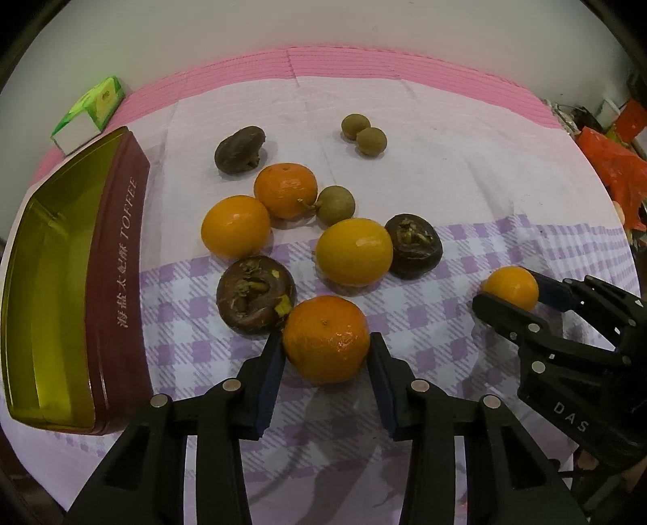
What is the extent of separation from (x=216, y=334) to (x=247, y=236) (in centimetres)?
5.8

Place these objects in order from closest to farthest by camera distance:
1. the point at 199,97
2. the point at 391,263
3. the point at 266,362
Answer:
1. the point at 266,362
2. the point at 391,263
3. the point at 199,97

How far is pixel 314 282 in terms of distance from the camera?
143 millimetres

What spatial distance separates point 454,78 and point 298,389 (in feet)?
1.637

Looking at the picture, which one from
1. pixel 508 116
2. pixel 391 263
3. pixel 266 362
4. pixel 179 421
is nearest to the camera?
pixel 179 421

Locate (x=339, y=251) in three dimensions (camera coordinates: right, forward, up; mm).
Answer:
(7, 120, 10)

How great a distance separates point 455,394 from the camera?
121 millimetres

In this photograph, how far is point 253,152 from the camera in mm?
158

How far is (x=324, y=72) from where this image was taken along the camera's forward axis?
25.1cm

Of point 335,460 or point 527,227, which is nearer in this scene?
point 335,460

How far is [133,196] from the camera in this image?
0.146 metres

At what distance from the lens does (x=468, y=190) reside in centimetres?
18.0

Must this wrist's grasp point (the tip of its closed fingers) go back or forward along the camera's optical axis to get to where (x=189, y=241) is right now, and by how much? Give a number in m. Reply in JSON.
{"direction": "forward", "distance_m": 0.019}

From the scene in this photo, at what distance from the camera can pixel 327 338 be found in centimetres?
9.9

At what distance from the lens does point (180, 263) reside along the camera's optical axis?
0.143 m

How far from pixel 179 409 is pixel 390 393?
7.2 cm

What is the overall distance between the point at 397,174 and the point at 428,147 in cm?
5.8

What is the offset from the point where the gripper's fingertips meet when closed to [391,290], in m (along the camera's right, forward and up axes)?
(0.040, 0.013, 0.025)

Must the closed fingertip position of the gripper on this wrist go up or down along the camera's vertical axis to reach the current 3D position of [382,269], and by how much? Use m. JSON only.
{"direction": "up", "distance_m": 0.037}

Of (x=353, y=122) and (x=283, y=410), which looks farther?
(x=353, y=122)

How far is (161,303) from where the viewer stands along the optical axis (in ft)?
0.436

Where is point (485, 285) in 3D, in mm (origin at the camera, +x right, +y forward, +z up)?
(103, 135, -8)

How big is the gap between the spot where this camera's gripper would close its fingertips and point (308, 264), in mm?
44

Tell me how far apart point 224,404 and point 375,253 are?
94 mm

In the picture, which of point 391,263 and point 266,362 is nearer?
point 266,362

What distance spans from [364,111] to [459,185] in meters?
0.122

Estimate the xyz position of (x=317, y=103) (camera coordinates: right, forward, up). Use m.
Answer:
(-0.007, 0.216, 0.177)
